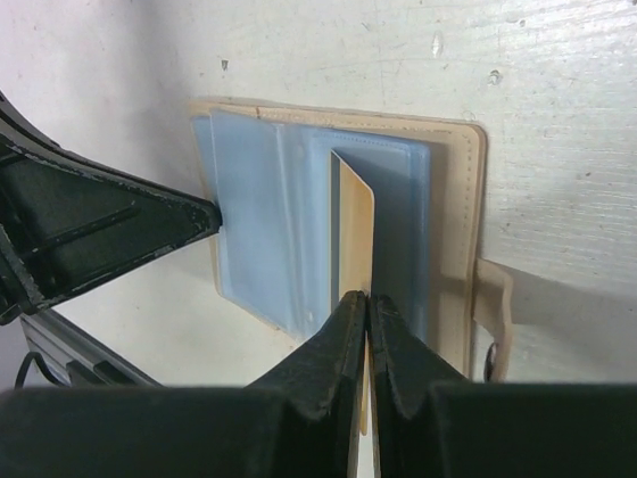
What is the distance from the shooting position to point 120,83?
0.307 meters

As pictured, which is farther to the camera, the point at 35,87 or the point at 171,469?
the point at 35,87

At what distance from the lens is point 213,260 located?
0.280 meters

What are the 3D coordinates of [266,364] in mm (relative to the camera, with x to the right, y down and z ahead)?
(-27, 68, 271)

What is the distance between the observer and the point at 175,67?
0.254 metres

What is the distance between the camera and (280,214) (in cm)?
21.7

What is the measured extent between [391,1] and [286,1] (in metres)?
0.050

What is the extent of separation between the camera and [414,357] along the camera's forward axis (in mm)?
90

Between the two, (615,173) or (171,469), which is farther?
(615,173)

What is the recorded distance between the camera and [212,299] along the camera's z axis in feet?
0.973

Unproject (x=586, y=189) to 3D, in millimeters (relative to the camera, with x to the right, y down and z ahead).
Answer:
(70, -13, 121)

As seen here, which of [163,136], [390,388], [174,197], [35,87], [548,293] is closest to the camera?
[390,388]

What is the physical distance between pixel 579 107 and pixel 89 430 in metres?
0.125

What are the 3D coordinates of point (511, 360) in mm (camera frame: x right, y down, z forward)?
(62, 39, 152)

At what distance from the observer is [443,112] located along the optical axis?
147mm

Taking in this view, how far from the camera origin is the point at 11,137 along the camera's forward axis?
212 millimetres

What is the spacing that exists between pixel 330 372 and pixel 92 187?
0.178 m

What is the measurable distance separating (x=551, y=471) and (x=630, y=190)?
0.109 m

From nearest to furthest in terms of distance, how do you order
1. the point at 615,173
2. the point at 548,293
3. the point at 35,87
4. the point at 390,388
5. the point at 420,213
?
the point at 390,388 → the point at 615,173 → the point at 548,293 → the point at 420,213 → the point at 35,87

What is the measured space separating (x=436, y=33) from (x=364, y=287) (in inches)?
3.10

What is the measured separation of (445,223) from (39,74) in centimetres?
37.7

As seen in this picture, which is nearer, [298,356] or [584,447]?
[584,447]

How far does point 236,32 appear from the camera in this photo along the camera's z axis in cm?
21.2
